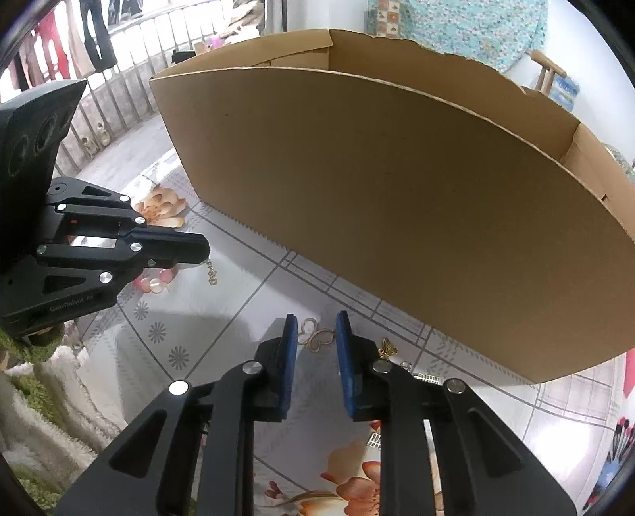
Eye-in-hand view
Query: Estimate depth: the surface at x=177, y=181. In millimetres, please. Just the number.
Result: 210
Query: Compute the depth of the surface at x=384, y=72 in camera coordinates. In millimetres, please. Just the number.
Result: 199
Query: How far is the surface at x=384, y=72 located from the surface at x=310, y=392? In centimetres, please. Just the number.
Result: 29.7
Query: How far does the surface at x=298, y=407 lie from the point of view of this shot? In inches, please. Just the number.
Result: 4.3
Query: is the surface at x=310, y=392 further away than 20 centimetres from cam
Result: no
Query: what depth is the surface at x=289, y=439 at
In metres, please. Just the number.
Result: 0.101
